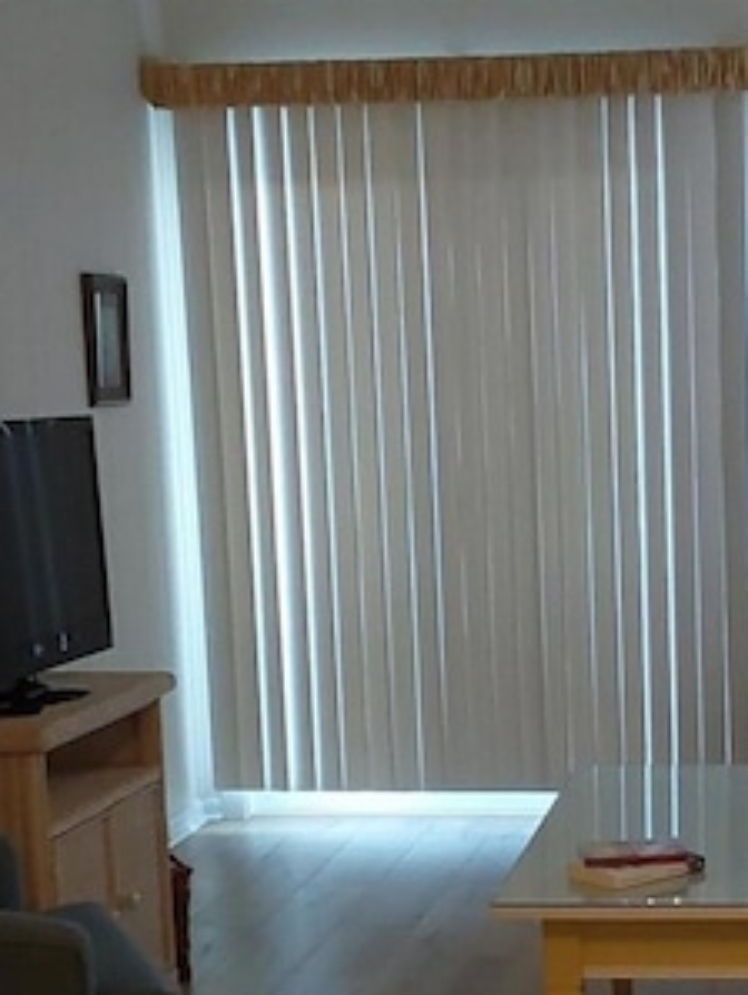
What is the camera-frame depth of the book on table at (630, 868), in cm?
396.1
